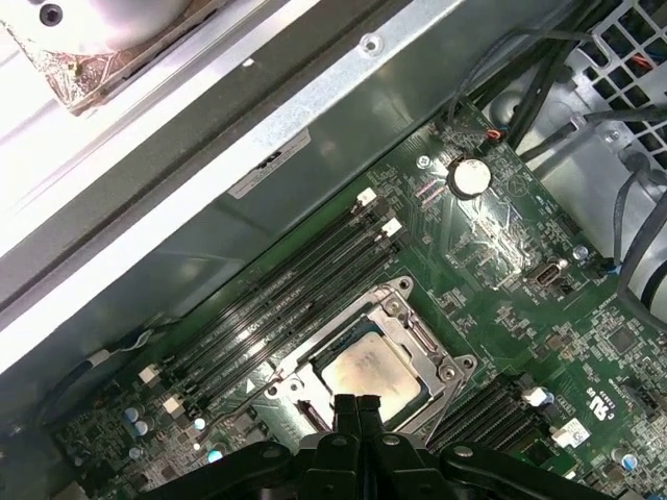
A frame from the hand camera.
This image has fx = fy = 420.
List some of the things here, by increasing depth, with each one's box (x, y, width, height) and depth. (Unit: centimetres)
1. black cable: [32, 359, 62, 69]; 18.2 cm
2. black cable: [520, 107, 147, 55]; 21.2 cm
3. black cable: [519, 28, 75, 14]; 21.6 cm
4. black cable: [505, 1, 108, 148]; 21.8 cm
5. green motherboard: [53, 105, 614, 395]; 22.9 cm
6. black cable: [641, 260, 26, 50]; 23.1 cm
7. black cable: [613, 170, 28, 97]; 24.1 cm

